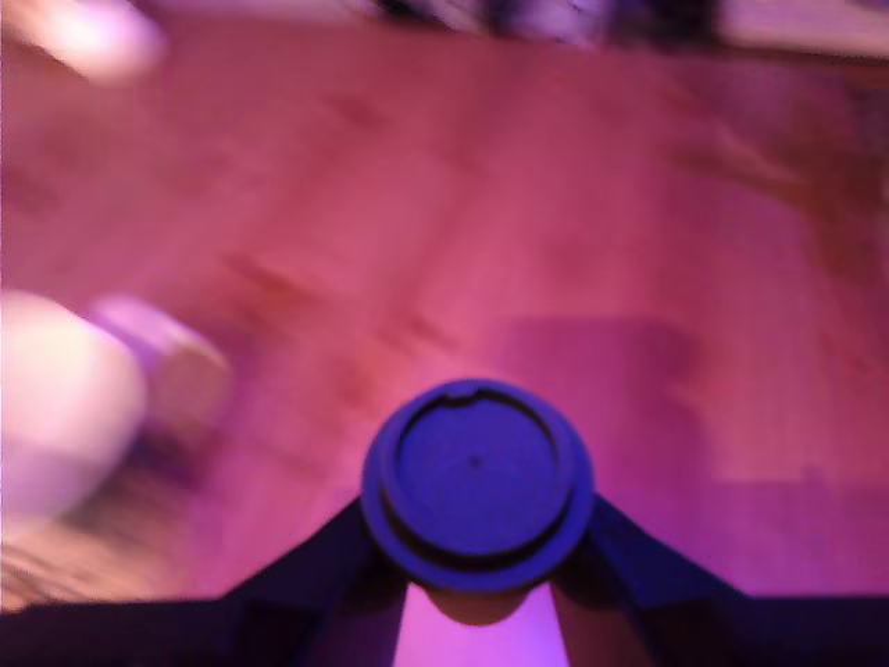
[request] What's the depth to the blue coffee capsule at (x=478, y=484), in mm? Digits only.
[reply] 88
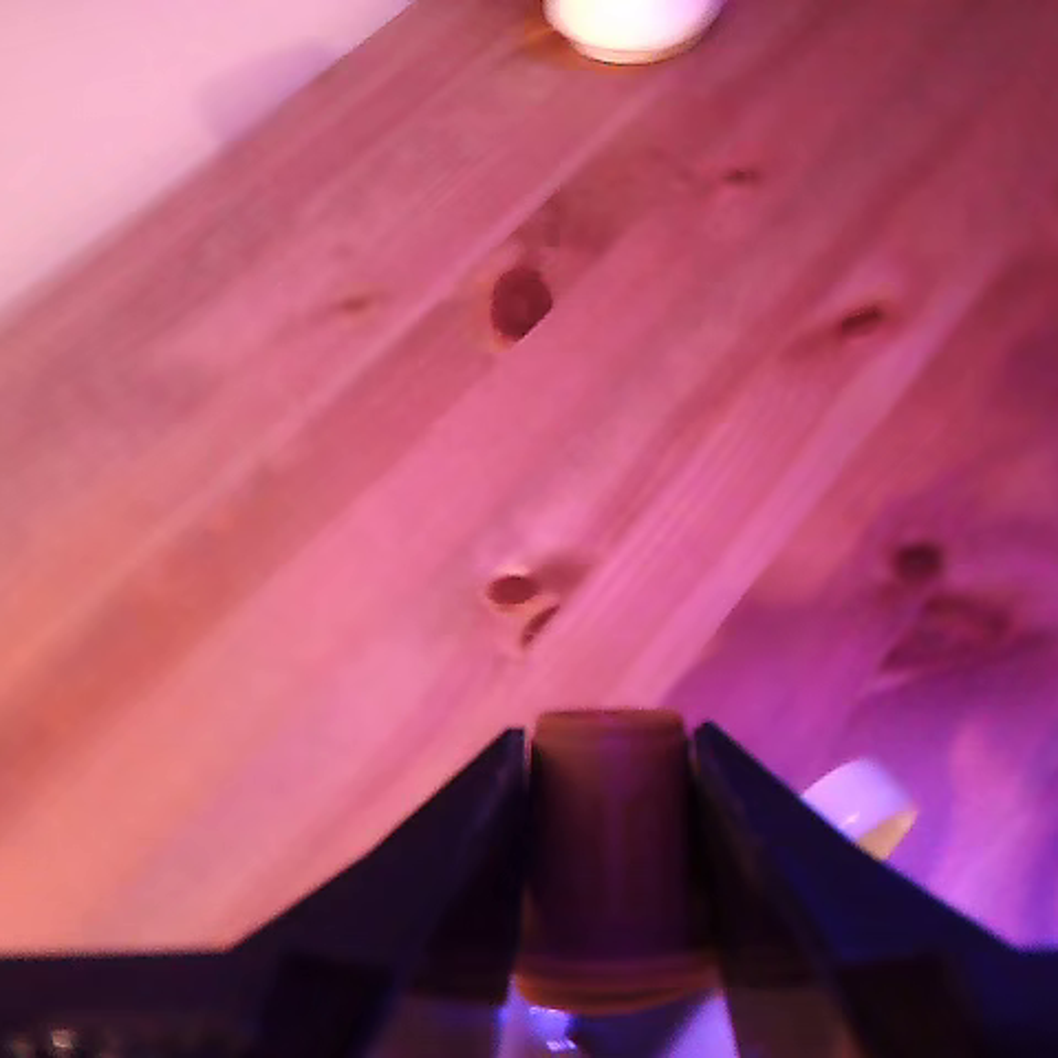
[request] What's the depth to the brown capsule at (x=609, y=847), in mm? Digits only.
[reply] 112
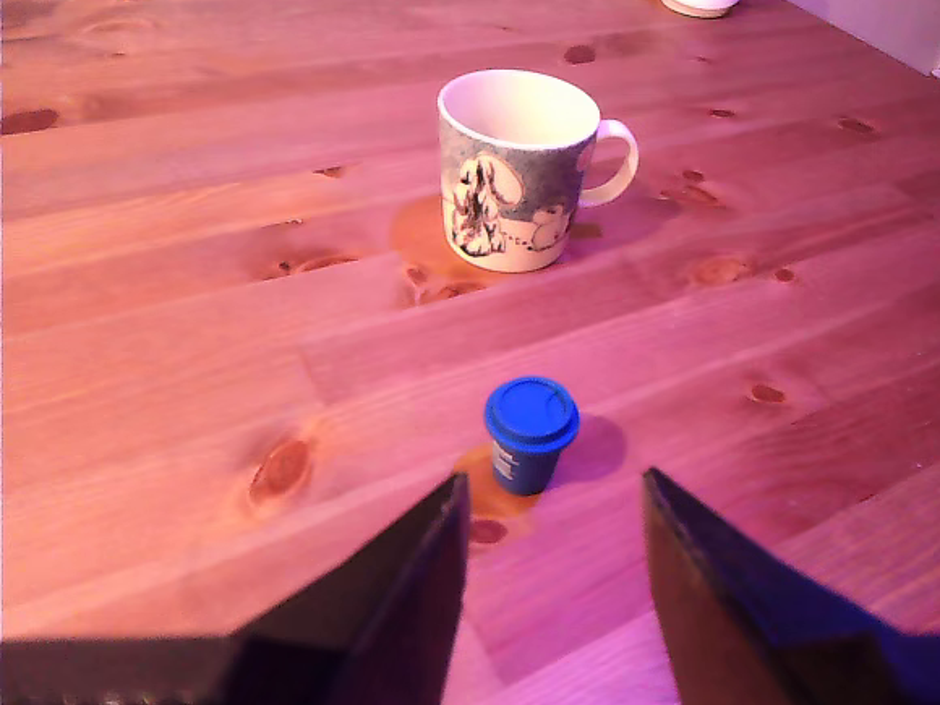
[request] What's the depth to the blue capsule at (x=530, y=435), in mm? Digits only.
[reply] 268
